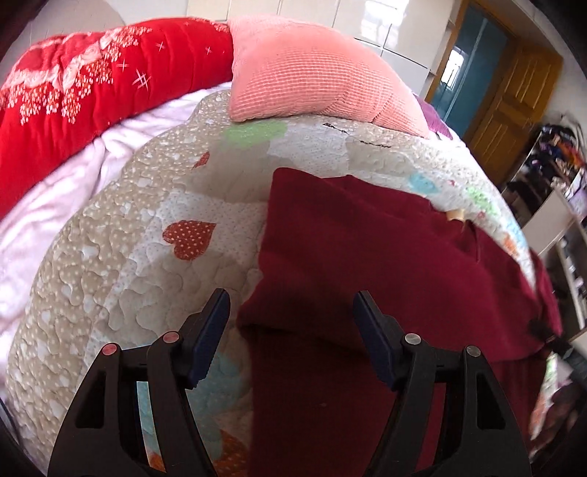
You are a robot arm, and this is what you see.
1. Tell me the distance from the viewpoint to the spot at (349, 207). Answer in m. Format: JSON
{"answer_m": 0.185}
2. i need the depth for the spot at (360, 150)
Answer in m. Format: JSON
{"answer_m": 0.297}
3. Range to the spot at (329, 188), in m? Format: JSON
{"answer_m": 0.188}
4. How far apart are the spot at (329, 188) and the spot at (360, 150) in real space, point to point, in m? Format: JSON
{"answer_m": 0.153}
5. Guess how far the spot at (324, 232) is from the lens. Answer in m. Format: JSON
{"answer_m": 0.167}
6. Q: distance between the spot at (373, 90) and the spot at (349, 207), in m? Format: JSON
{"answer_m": 0.276}
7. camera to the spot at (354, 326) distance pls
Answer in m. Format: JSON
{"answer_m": 0.129}
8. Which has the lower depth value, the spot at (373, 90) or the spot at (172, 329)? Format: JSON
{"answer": "spot at (172, 329)"}
